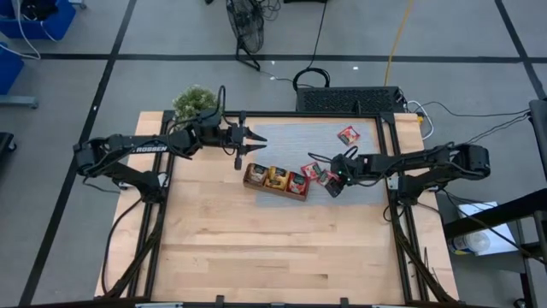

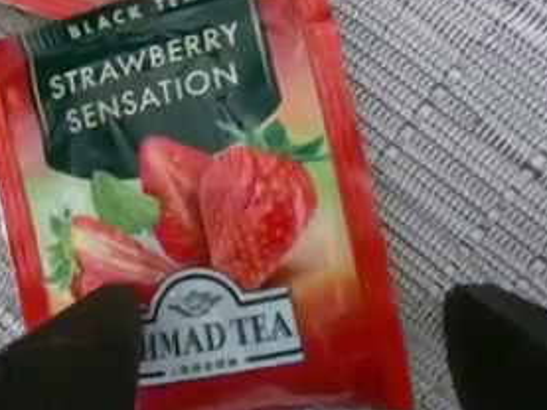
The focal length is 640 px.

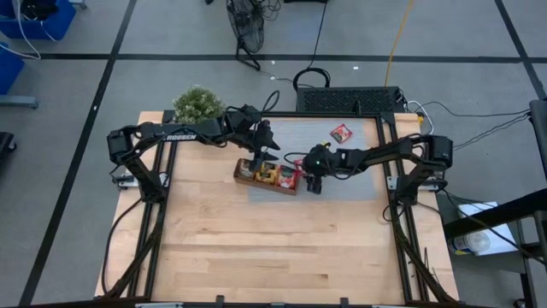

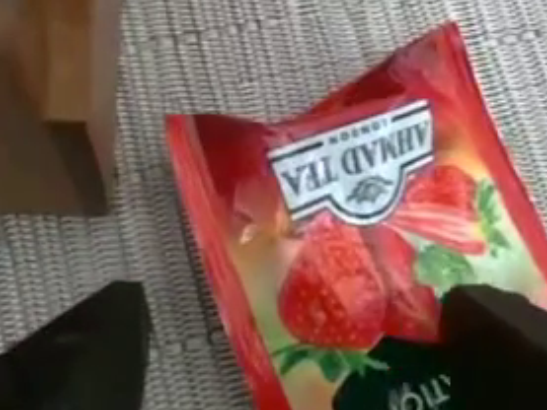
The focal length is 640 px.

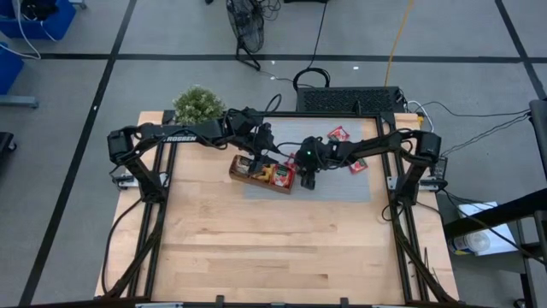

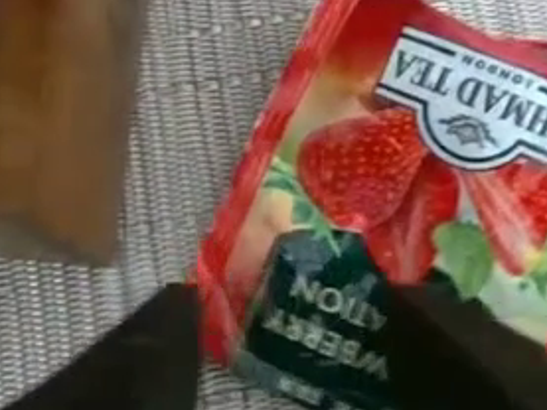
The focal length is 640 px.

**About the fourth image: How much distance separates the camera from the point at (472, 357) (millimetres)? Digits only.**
96

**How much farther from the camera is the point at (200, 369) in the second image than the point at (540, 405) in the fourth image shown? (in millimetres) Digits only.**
29

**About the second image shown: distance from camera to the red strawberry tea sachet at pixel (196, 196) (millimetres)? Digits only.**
109

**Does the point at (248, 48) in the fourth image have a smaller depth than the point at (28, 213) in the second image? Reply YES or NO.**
NO

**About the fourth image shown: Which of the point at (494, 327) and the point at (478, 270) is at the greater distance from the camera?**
point at (478, 270)

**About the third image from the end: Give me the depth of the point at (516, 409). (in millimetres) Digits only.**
85

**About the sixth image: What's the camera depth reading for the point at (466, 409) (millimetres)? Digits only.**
80

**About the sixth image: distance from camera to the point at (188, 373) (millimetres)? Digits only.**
88

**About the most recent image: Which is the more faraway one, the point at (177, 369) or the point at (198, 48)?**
point at (198, 48)

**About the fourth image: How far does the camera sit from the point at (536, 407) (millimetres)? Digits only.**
81

